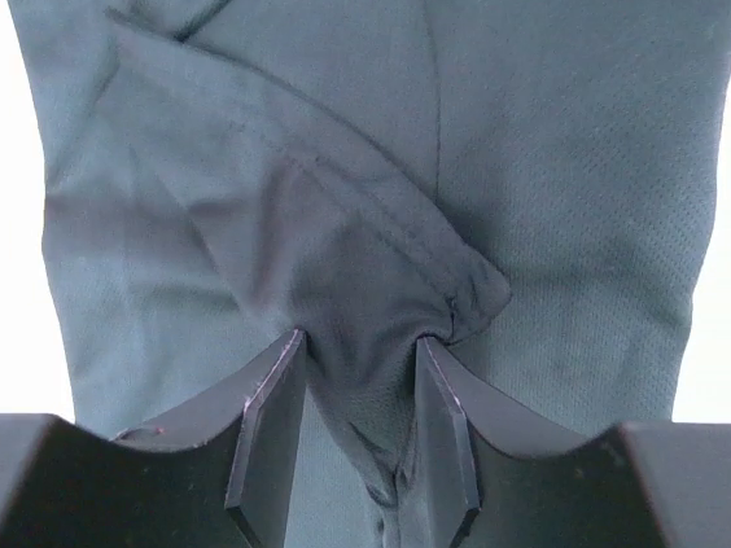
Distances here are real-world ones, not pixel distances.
How far does the spot at pixel (661, 38) sit from the spot at pixel (563, 220)? A rough figure will do. Reply in plain English.
About 5 cm, straight-line.
From where the camera stands, is the spot at pixel (11, 297) or the spot at pixel (294, 27) closer? Reply in plain English.
The spot at pixel (294, 27), I think.
Which has the lower depth value, the spot at pixel (462, 538) or the spot at pixel (385, 157)? Reply in plain English.
It looks like the spot at pixel (462, 538) is nearer.
Has the spot at pixel (563, 220) got more than 30 cm of space between it and the camera?
No
From where this photo was taken, how far away is the spot at pixel (661, 38)? A rough figure will do. Reply in plain English.
12 cm.
how far away is the spot at pixel (424, 158) from the camera in this shot
A rough figure will do. Reply in plain English.
14 cm or so.
